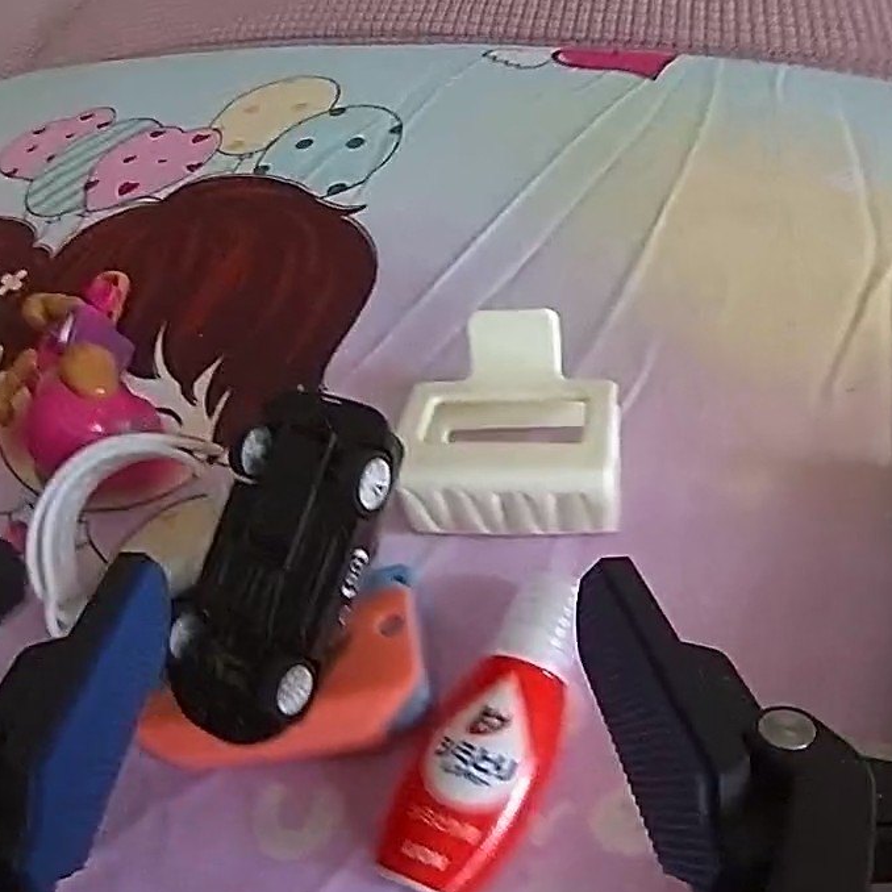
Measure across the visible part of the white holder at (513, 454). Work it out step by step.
True span ≈ 5.4 cm
Opposite edges: (507, 309), (507, 536)
Span in the image = 536 - 309 = 227 px
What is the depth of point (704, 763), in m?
0.07
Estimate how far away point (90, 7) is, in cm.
57.6
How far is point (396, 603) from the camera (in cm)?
17.1
